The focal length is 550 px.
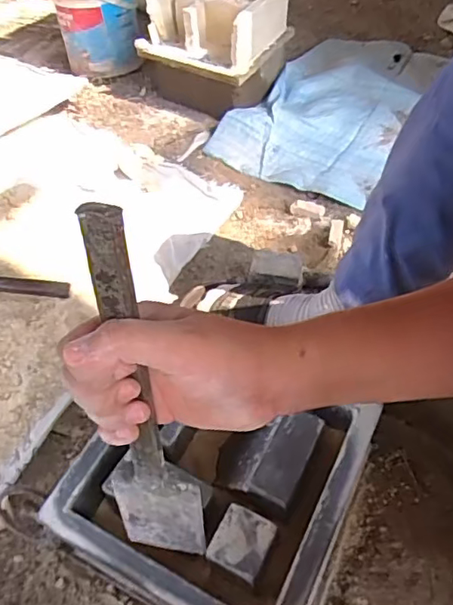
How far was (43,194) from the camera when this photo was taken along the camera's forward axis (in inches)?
38.06

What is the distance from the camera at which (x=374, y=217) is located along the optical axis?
1.857 ft

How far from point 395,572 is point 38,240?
0.670 metres

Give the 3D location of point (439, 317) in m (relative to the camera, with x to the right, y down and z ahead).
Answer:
(0.133, 0.008, 0.337)

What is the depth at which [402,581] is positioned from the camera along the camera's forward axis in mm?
569

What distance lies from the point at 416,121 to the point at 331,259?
350mm

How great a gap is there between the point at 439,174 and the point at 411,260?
95 mm

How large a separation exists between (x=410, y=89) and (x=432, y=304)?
942 mm

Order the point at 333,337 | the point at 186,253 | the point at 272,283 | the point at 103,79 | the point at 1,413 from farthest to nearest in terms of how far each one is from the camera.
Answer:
the point at 103,79 > the point at 186,253 > the point at 272,283 > the point at 1,413 > the point at 333,337

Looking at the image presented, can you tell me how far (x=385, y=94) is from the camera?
3.688 feet

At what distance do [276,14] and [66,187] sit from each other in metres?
0.538

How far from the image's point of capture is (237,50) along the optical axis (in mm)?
1007

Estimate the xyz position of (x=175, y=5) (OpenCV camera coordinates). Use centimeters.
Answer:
(-9.7, -58.6, 103.7)

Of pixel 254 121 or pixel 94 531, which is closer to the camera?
pixel 94 531

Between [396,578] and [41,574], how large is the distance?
0.362 metres

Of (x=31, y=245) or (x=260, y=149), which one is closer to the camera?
(x=31, y=245)

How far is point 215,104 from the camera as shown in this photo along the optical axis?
3.563 ft

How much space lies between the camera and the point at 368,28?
1409 mm

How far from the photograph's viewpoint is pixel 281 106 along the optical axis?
43.19 inches

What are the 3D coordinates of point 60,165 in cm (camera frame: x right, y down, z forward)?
(-30.0, -25.6, 100.8)

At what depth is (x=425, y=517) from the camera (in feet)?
1.984

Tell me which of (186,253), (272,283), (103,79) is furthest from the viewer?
(103,79)
